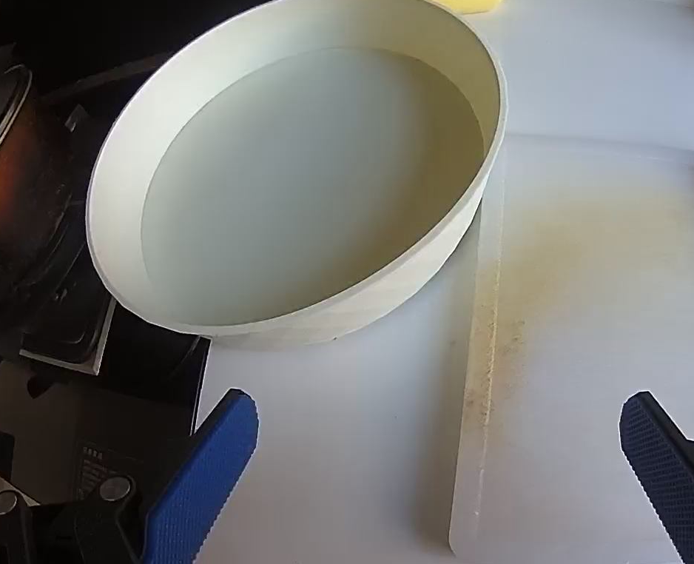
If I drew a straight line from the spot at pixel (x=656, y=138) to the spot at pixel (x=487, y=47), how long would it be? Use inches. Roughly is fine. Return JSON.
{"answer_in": 6}
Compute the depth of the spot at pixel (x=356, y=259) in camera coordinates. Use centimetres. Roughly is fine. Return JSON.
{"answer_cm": 27}
